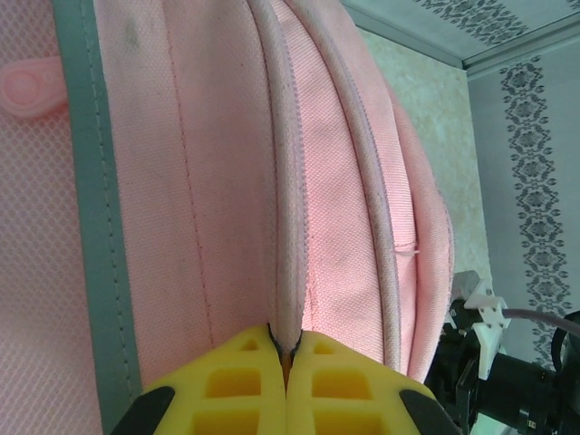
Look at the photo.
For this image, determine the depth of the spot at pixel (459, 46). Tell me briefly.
That's 67.4 centimetres.
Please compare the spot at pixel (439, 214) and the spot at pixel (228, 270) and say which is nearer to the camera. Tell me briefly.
The spot at pixel (228, 270), by the look of it.
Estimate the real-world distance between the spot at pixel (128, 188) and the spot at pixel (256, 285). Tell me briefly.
Just about 4.3 centimetres.
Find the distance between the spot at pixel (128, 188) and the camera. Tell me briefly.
It's roughly 9.4 centimetres from the lens.
